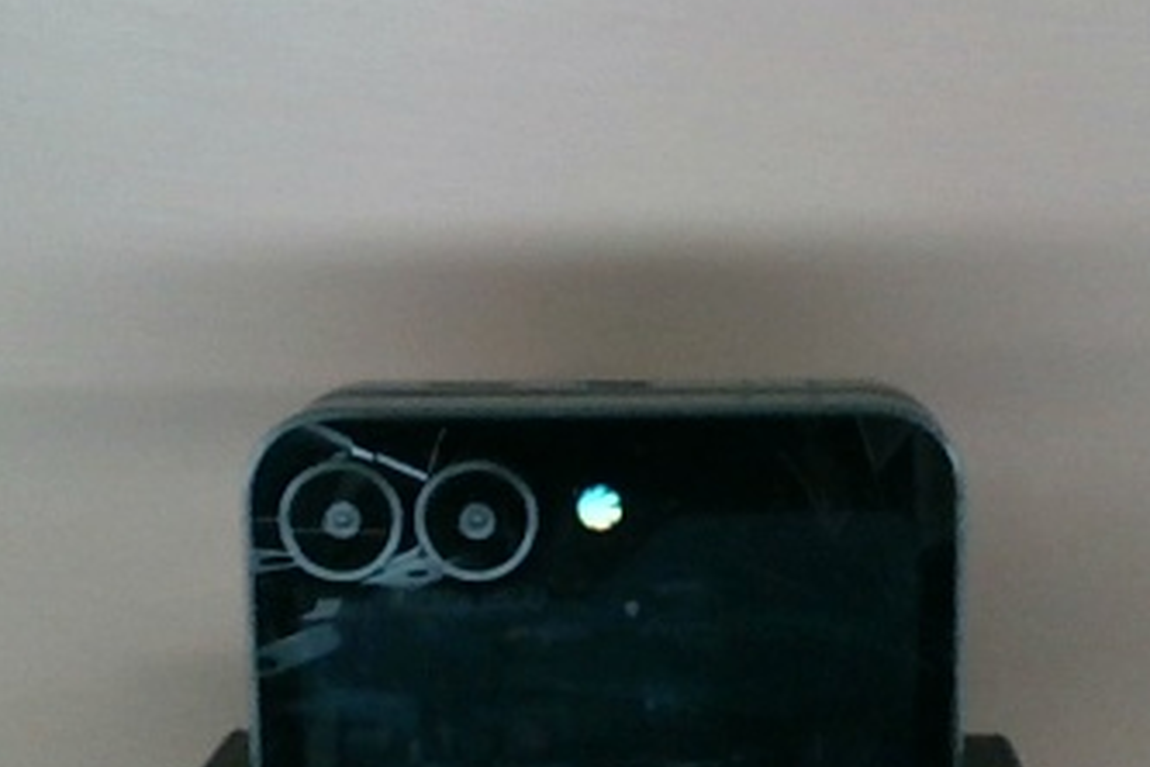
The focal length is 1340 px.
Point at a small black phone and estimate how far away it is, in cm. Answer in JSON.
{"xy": [609, 644], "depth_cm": 13.6}
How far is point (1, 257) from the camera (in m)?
0.205
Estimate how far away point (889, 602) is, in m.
0.139
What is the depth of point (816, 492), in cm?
13.7
